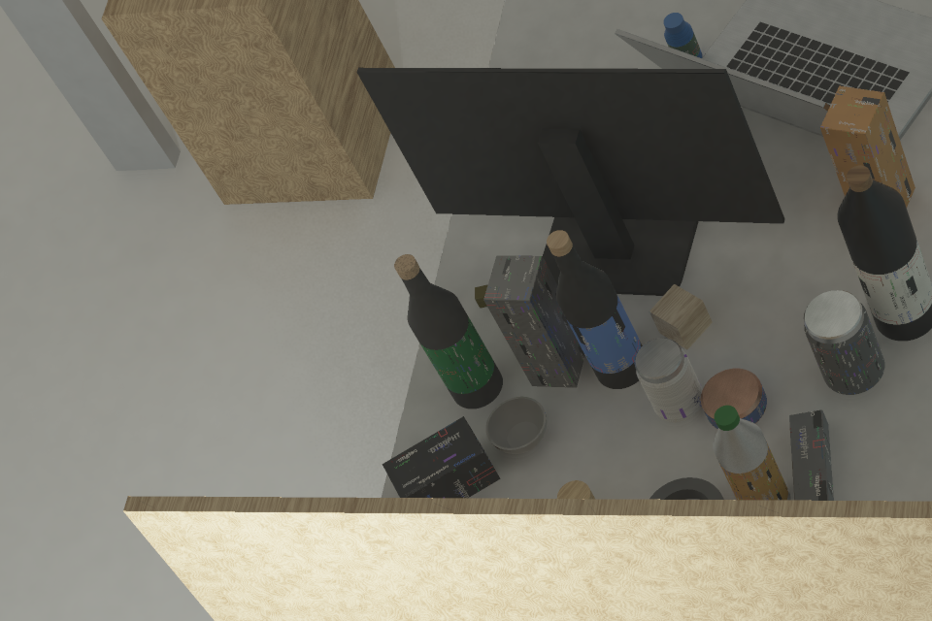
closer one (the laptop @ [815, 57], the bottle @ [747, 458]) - the bottle
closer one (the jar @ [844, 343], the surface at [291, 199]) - the jar @ [844, 343]
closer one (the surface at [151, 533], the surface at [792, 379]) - the surface at [151, 533]
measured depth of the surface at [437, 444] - 3.6m
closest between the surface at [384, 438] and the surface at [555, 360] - the surface at [555, 360]
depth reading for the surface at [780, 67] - 3.9m
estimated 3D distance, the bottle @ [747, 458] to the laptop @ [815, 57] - 0.8m
